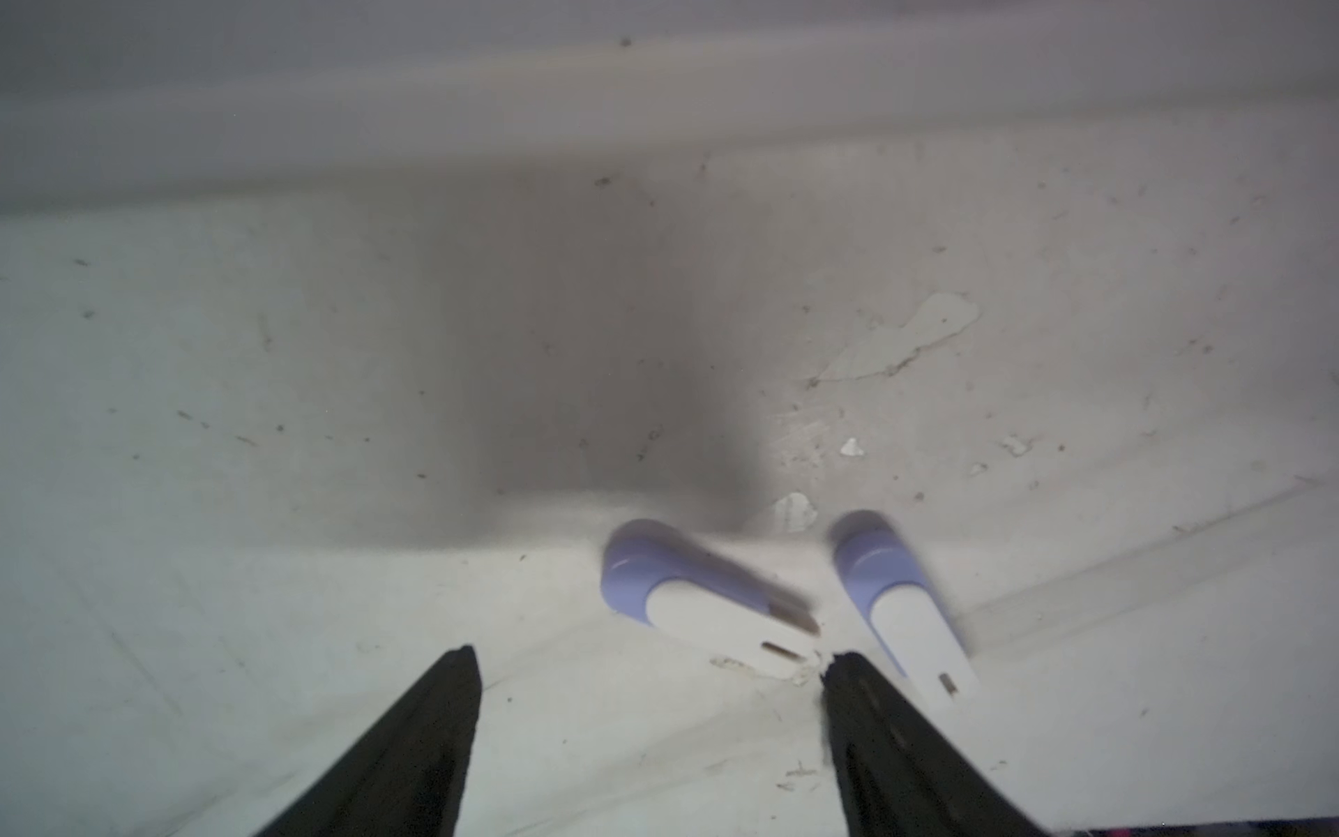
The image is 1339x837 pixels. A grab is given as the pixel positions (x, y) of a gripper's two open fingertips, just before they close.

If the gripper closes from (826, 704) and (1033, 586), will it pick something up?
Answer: Yes

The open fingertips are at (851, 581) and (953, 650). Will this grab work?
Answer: No

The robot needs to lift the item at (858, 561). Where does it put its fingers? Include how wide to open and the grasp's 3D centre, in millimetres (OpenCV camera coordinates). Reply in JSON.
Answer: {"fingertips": [[838, 653], [974, 578]], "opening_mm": 40, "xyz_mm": [66, 52, 127]}

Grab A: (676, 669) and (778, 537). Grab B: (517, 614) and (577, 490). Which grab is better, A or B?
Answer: A

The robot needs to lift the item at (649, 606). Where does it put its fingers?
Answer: [[676, 655], [748, 539]]

